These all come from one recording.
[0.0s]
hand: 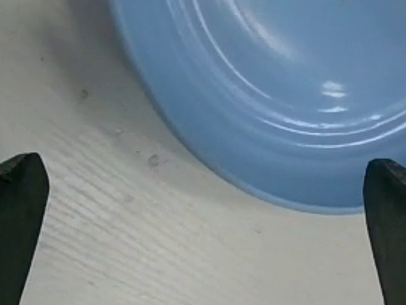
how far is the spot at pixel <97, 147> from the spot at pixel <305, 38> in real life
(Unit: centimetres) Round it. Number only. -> 8
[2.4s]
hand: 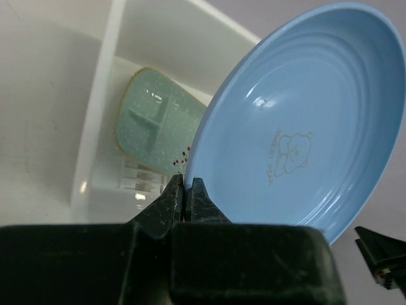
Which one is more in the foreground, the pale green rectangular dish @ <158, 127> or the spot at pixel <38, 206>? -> spot at pixel <38, 206>
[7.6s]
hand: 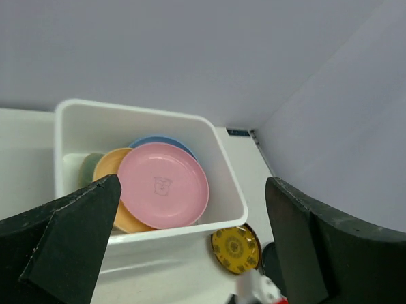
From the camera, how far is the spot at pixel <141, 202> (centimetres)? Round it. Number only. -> 52
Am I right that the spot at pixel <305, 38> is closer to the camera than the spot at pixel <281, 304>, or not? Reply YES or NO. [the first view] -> YES.
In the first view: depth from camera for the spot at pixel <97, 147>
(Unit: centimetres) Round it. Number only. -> 20
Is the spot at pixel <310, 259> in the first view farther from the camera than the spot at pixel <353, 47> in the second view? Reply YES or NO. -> YES.
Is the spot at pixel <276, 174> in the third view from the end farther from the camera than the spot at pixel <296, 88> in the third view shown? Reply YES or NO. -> NO.
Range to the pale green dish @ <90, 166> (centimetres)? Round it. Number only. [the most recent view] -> 54
